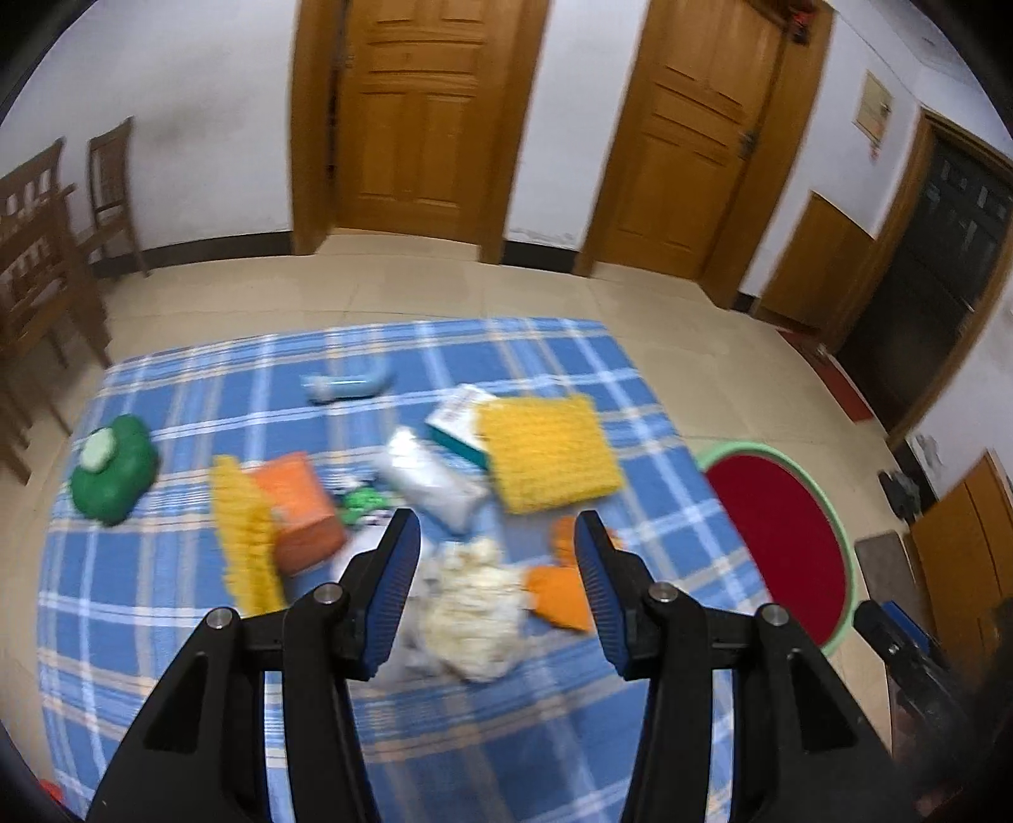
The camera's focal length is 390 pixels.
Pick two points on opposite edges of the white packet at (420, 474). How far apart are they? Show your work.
Real size ~ 7.2 cm
Opposite edges: (381, 447), (477, 513)
Apparent size = sqrt((477 - 381)**2 + (513 - 447)**2) = 116 px
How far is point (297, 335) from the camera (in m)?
0.324
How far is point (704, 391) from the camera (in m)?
1.311
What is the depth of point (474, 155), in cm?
146.1
